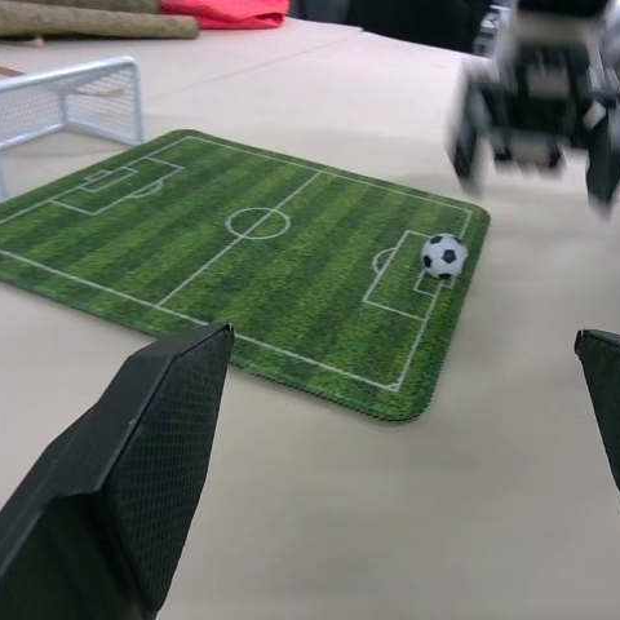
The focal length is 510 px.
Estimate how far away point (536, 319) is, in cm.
23.1
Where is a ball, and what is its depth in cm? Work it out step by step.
Pixel: (442, 253)
Edge pixels: (436, 277), (451, 234)
Size in the image = sqrt((451 - 436)^2 + (277 - 234)^2) = 46 px
Actual size: about 2.2 cm
Depth = focal length * actual size / size in the image = 510 * 2.2 / 46 = 24.4 cm
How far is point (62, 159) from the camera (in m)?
0.312
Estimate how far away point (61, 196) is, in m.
0.267
